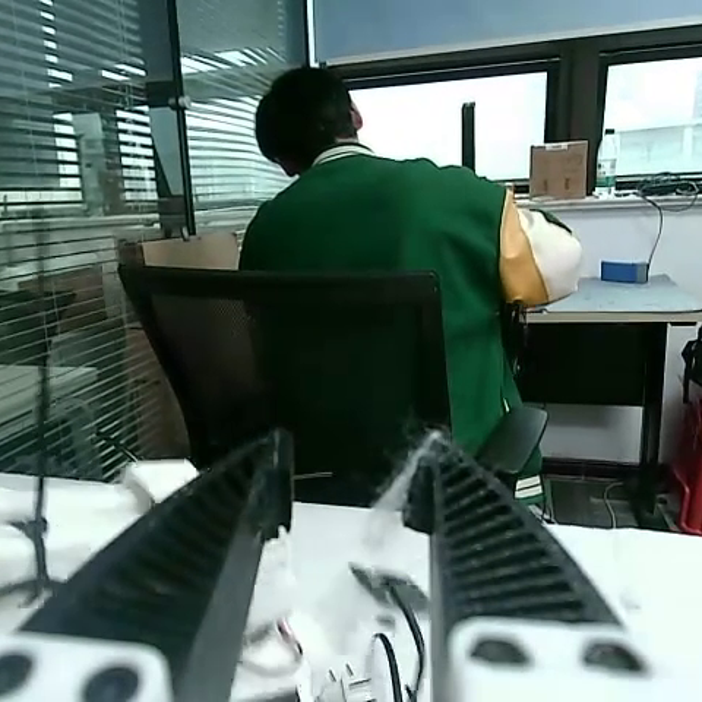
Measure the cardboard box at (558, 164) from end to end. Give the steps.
True span: about 15.3 cm
Opposite edges: (558, 144), (558, 198)
Apparent span = 198 - 144 = 54 px
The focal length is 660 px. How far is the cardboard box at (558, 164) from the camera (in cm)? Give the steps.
Depth = focal length * true span / apparent span = 660 * 15.3 / 54 = 187.0 cm
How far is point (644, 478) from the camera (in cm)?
151.0
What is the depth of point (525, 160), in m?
2.159
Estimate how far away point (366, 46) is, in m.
2.185
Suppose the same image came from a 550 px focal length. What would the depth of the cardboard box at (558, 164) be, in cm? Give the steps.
Depth = focal length * true span / apparent span = 550 * 15.3 / 54 = 155.8 cm
